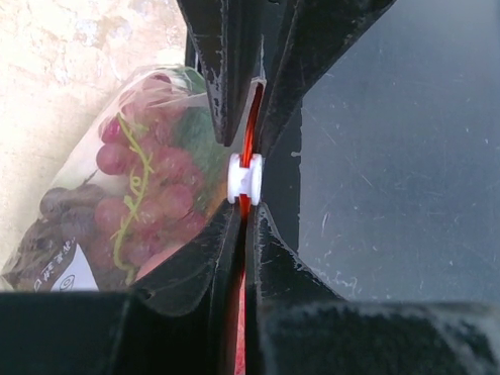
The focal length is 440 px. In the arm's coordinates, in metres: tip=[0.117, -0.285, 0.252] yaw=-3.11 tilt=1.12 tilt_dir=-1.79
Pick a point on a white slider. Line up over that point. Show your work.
White slider: at (243, 178)
Spot straight below the gripper: (167, 218)
Error right in the image ≈ -0.009 m (as if seen from straight overhead; perspective puts the point's pixel right of the landing spot)
Error up in the image ≈ 0.008 m
Image right, in the arm's axes = (cos(yaw), sin(yaw)) = (cos(-3.11), sin(-3.11)) = (-1.000, -0.032)
Image up, in the arm's axes = (-sin(yaw), cos(yaw)) = (0.032, -1.000)
Move = error right · image right + error up · image up = -0.009 · (-1.000, -0.032) + 0.008 · (0.032, -1.000) = (0.009, -0.008) m
New position = tip + move = (0.117, -0.285) + (0.009, -0.008) = (0.126, -0.293) m
Length of the move = √(0.009² + (-0.008)²) = 0.012 m
Lined up before moving (within 0.02 m)? 0.012 < 0.02, so yes
